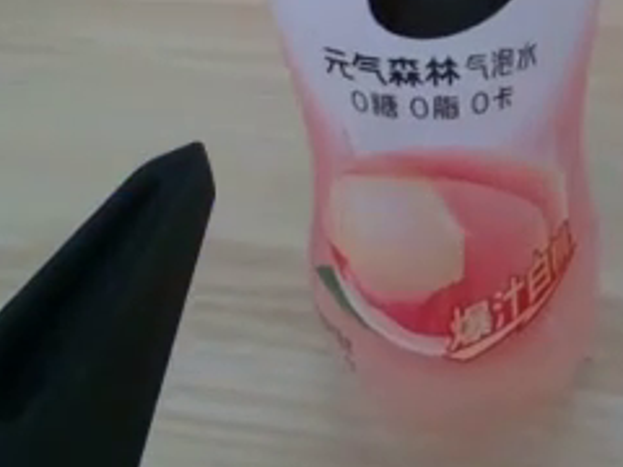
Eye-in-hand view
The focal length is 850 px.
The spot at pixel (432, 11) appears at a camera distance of 0.120 metres.
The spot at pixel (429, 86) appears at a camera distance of 0.130 metres.
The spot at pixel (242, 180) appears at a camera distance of 0.273 metres.
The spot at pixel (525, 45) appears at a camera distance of 0.126 metres.
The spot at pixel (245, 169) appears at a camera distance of 0.277 metres.
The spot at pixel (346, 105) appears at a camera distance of 0.139 metres.
